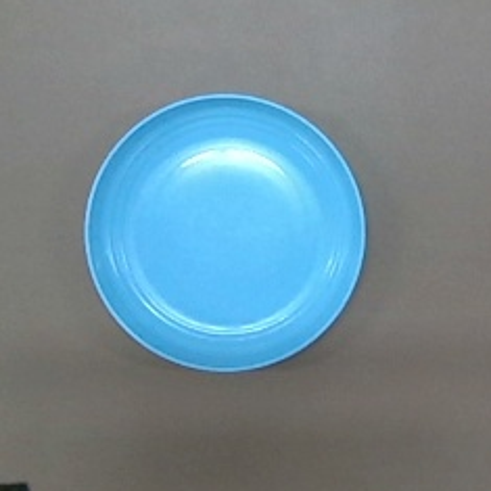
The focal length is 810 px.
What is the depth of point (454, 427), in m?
0.615
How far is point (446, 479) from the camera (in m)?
0.616
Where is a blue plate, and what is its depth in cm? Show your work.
Position in the image: (228, 230)
Edge pixels: (84, 234), (366, 234)
Size in the image = 366 − 84 = 282 px
Real size ≈ 20.0 cm
Distance from the camera = focal length × real size / size in the image = 810 × 20.0 / 282 = 57.4 cm
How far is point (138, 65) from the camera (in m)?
0.591
